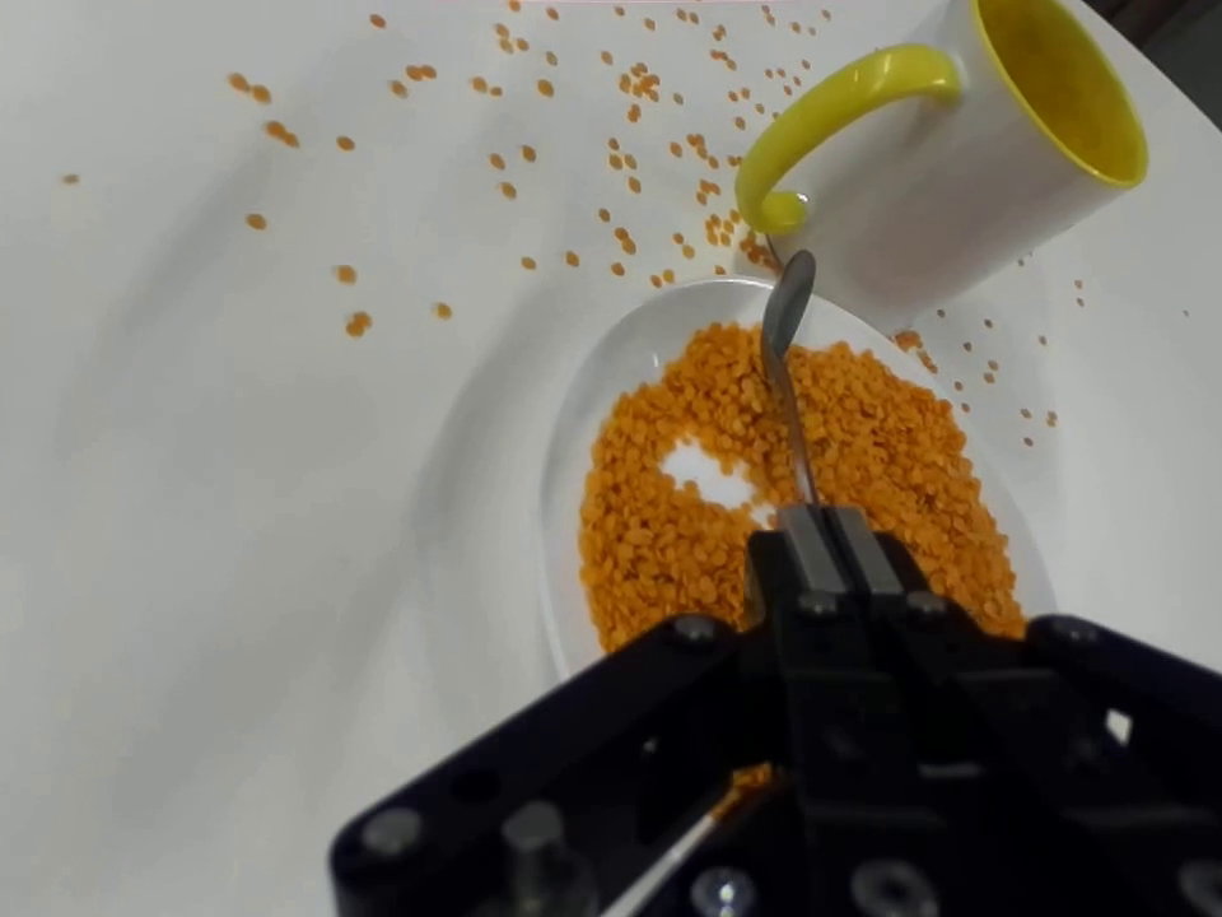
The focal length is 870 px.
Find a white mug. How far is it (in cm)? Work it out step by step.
Location: (912, 212)
Endpoints: (780, 255), (1105, 55)
Size in pixels = √((1105 − 780)² + (255 − 55)²) = 382 px
Real size ≈ 12.3 cm
Depth = focal length × real size ÷ size in pixels = 870 × 12.3 ÷ 382 = 28.0 cm
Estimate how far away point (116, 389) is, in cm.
17.5
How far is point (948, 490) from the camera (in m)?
0.279
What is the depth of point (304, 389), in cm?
19.7
